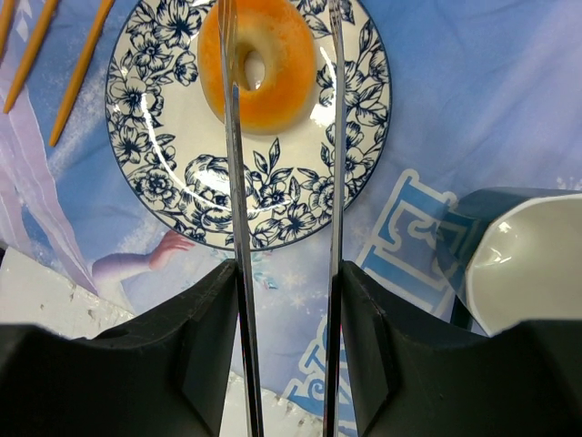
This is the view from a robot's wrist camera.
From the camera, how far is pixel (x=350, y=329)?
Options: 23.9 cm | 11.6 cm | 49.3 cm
11.6 cm

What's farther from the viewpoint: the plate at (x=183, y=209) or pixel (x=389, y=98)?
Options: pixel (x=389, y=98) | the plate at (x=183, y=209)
the plate at (x=183, y=209)

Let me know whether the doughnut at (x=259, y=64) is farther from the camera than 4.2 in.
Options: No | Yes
Yes

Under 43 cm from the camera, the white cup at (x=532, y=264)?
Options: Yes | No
Yes

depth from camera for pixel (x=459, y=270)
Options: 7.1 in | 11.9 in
7.1 in

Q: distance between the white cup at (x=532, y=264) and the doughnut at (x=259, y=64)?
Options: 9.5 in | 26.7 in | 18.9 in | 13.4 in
9.5 in

